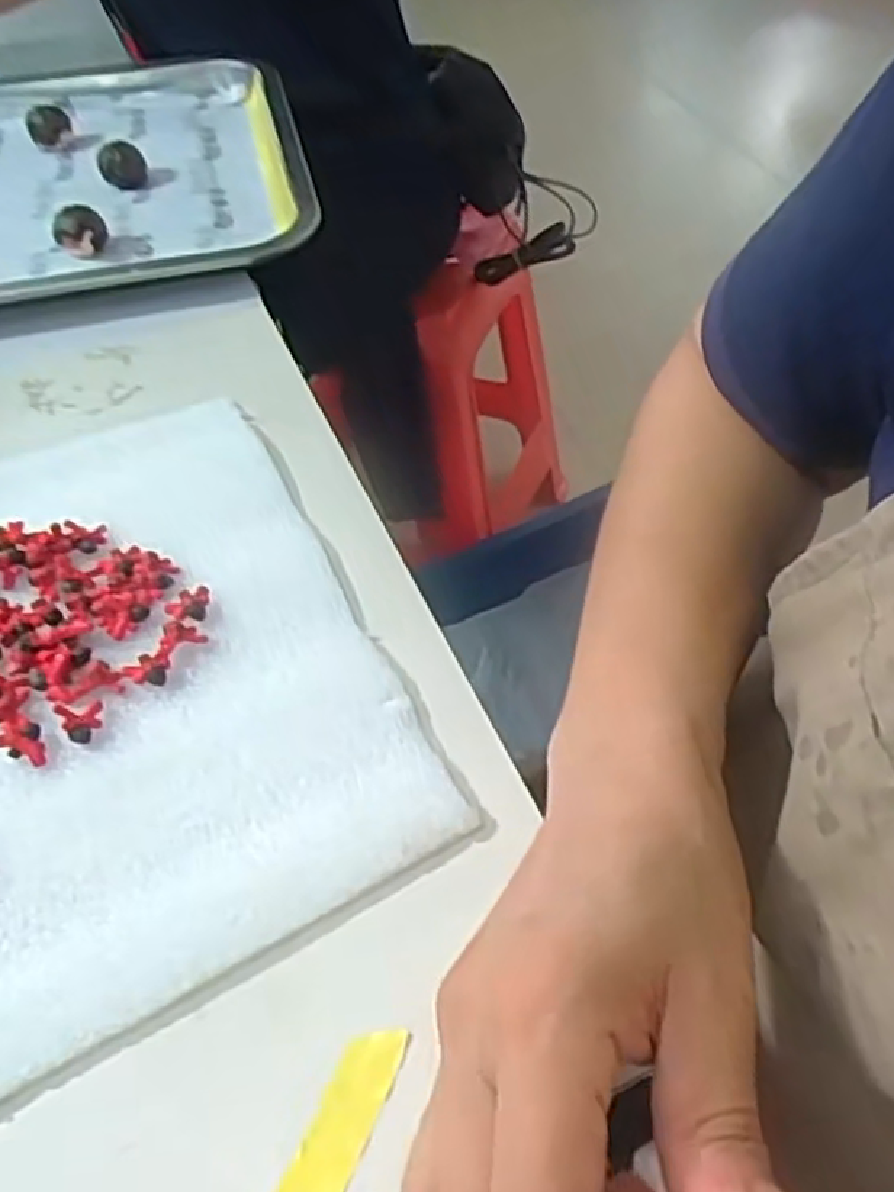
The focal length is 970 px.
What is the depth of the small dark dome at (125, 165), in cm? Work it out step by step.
Endpoints: (97, 165), (147, 165)
Real size ≈ 2.8 cm
Apparent size = 147 − 97 = 50 px
Depth = focal length × real size ÷ apparent size = 970 × 2.8 ÷ 50 = 54.3 cm
